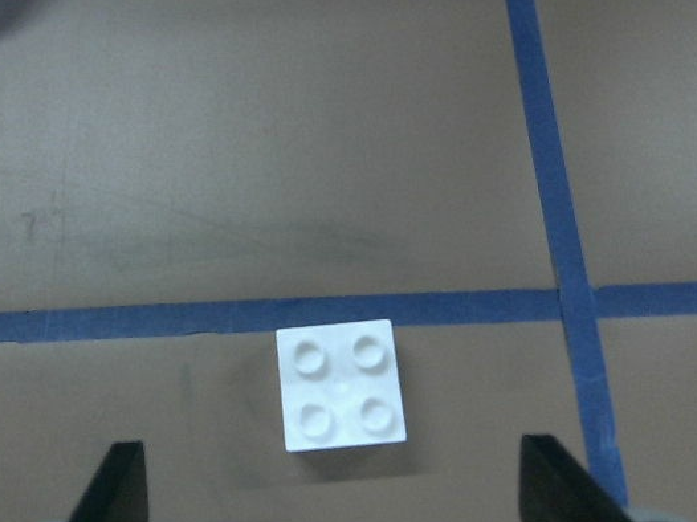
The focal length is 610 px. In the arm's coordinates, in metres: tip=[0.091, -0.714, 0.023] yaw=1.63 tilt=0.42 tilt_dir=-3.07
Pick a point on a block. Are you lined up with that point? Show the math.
Block: at (341, 383)
Going straight down, the gripper lands at: (327, 456)
Offset right in the image ~ 0.003 m
Offset up in the image ~ 0.019 m
Image right, in the arm's axes = (cos(yaw), sin(yaw)) = (cos(1.63), sin(1.63)) = (-0.059, 0.998)
Image up, in the arm's axes = (-sin(yaw), cos(yaw)) = (-0.998, -0.059)
Move = offset right * image right + offset up * image up = 0.003 * (-0.059, 0.998) + 0.019 * (-0.998, -0.059) = (-0.019, 0.002) m
Target = tip + move = (0.091, -0.714) + (-0.019, 0.002) = (0.072, -0.712) m
Length of the move = sqrt((-0.019)**2 + 0.002**2) = 0.019 m
Lined up (within 0.02 m)? 0.019 < 0.02, so yes
